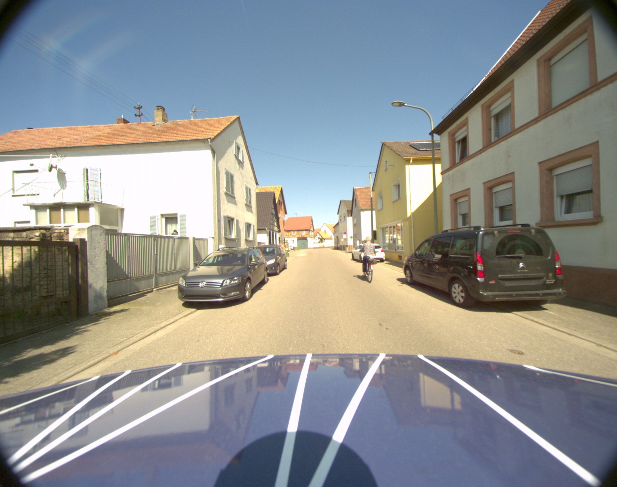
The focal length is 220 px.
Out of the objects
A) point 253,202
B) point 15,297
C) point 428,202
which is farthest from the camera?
point 253,202

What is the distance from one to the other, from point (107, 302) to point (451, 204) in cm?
1260

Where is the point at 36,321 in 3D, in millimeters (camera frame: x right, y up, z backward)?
(-6104, -1681, -4844)

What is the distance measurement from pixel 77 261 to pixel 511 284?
29.5 ft

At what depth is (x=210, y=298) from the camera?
5172 mm

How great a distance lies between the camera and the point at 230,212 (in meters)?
12.8

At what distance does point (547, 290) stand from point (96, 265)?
963cm

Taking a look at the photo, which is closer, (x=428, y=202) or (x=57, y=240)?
(x=57, y=240)

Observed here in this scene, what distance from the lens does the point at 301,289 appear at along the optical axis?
797 cm

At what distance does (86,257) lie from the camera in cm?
479

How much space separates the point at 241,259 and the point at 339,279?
189 inches

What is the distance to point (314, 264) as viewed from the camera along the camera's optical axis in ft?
55.2

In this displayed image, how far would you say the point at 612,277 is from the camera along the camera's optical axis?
437cm

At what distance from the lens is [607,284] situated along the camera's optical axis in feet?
14.5

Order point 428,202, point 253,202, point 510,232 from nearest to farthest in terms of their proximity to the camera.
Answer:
point 510,232
point 428,202
point 253,202

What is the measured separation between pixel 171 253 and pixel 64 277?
12.3 ft

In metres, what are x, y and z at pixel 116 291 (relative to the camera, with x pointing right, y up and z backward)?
(-5.25, -1.25, -5.87)

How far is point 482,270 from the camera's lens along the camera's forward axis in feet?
14.5

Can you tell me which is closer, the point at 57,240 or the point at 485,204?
the point at 57,240

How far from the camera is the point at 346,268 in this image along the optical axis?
1425 cm

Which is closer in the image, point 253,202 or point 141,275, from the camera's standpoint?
point 141,275

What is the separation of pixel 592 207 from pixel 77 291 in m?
11.2

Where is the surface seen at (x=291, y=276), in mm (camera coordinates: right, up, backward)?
(-934, -1597, -11305)
